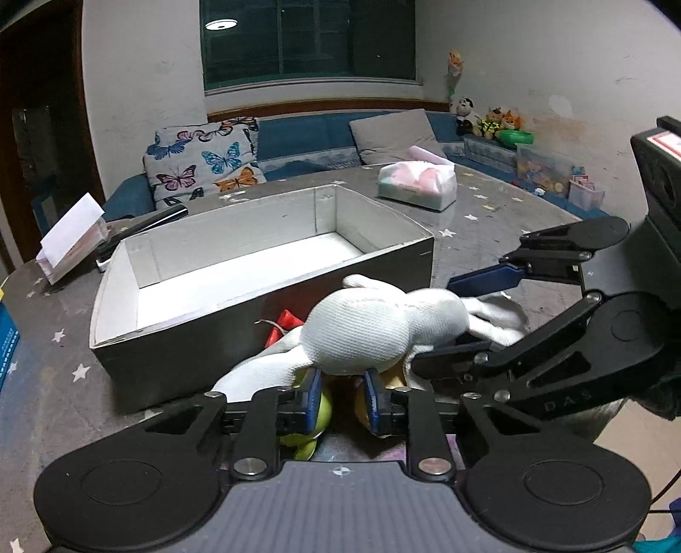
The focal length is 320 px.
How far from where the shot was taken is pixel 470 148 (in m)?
2.110

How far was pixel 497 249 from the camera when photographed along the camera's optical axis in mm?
391

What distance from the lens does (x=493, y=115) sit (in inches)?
77.20

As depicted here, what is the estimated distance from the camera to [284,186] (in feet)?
2.030

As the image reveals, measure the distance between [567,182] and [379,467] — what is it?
6.811 feet

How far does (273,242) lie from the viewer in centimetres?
39.0

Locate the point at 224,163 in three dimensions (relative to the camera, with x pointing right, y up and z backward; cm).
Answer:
(-62.2, 71.4, -147.0)

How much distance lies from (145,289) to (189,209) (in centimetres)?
27.7

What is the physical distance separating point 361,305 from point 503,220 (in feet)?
1.385

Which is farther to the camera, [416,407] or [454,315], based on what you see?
[454,315]

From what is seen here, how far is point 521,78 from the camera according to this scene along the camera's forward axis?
1612 mm

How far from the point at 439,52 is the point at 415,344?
316.5cm

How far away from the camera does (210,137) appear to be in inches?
56.46

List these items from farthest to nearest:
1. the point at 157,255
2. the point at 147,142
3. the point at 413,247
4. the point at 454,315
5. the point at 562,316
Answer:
the point at 147,142
the point at 157,255
the point at 413,247
the point at 454,315
the point at 562,316

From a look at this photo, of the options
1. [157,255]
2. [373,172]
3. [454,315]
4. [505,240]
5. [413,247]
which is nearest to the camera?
[454,315]

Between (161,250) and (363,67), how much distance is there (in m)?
2.975

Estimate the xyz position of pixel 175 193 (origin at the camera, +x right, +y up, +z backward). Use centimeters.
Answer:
(-85.7, 54.0, -139.8)

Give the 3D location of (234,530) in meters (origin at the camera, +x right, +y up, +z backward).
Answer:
(-0.019, -0.040, -0.041)

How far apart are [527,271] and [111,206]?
1.474 meters

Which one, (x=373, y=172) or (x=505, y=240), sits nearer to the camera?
(x=505, y=240)

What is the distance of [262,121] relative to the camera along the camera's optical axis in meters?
1.682

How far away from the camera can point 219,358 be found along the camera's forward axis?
0.698ft

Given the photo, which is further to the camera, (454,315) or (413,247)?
(413,247)
